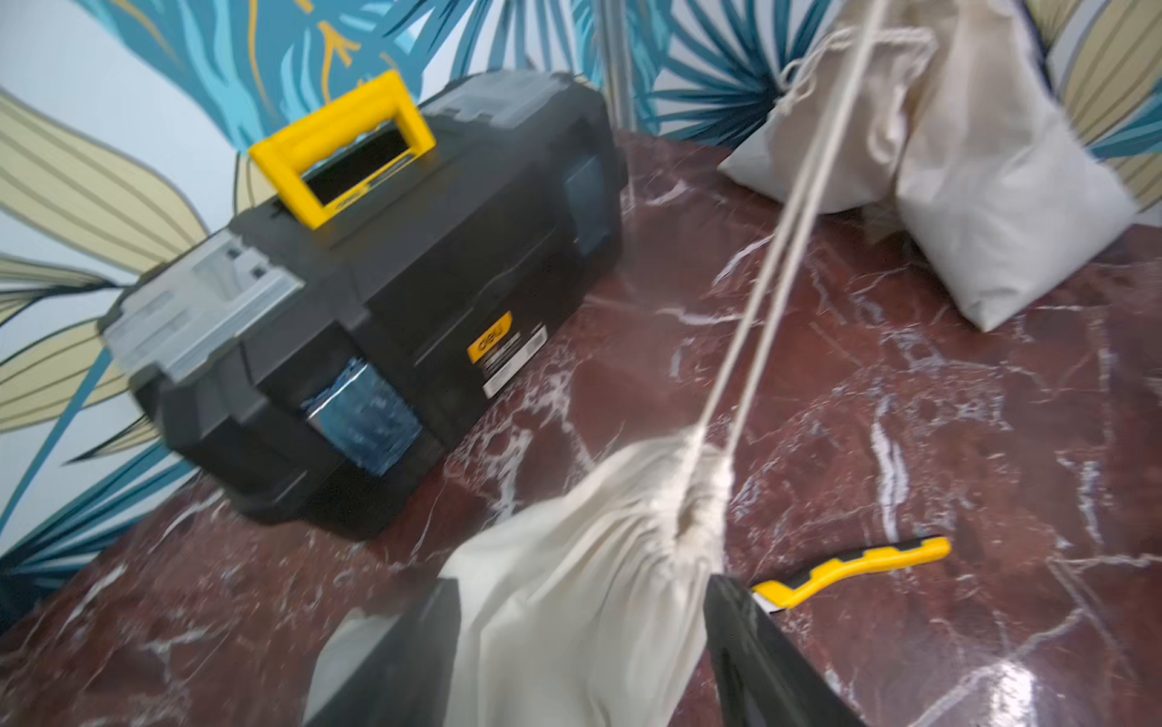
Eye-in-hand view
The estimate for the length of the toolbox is 388 mm.
